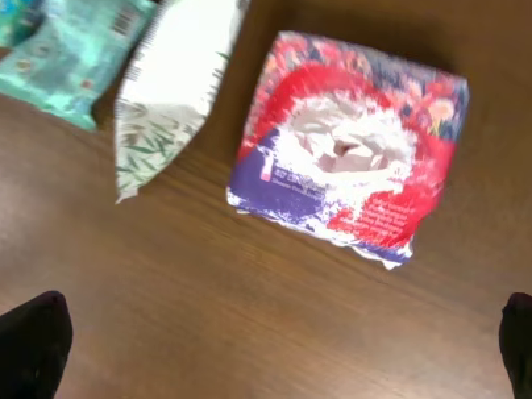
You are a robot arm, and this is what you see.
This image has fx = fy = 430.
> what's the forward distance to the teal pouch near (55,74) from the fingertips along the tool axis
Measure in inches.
9.7
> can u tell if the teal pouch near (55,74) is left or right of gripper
left
